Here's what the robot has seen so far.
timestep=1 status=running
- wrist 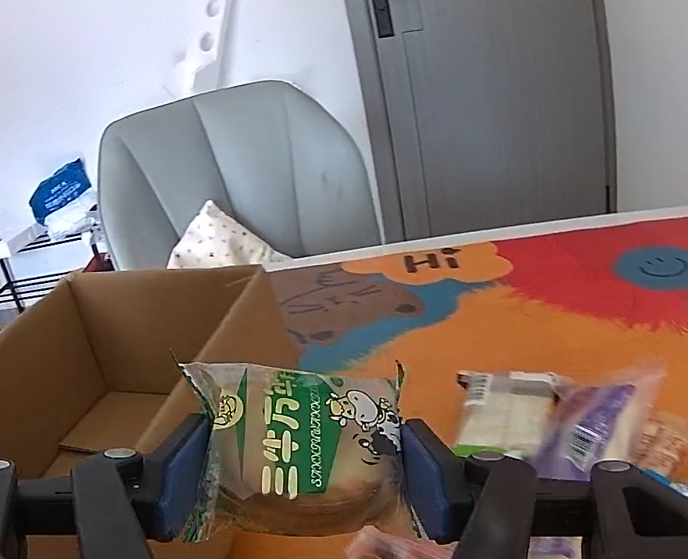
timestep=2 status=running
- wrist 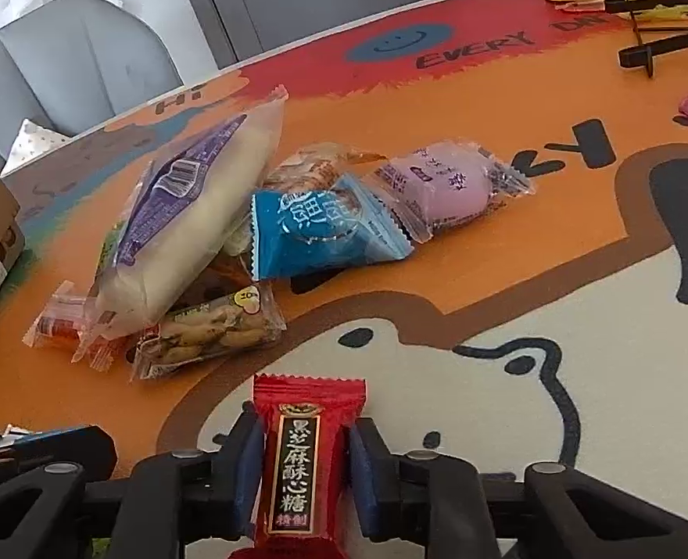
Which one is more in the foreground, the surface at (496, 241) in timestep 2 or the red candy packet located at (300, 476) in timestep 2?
The red candy packet located at (300, 476) in timestep 2
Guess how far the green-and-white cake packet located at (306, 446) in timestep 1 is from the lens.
~12.2 centimetres
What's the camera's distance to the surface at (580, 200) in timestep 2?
~23.5 centimetres
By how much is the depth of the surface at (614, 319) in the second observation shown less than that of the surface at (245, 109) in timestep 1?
83.3 centimetres
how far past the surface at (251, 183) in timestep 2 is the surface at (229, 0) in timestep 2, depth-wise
~152.4 centimetres
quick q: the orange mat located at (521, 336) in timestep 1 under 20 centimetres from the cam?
No
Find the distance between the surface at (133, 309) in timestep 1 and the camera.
~37.5 centimetres
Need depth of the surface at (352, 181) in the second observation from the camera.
~24.5 centimetres
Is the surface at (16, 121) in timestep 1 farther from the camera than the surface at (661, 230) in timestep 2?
Yes
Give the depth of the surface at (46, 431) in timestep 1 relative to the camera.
~34.2 centimetres
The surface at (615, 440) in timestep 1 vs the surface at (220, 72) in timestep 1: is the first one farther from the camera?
No
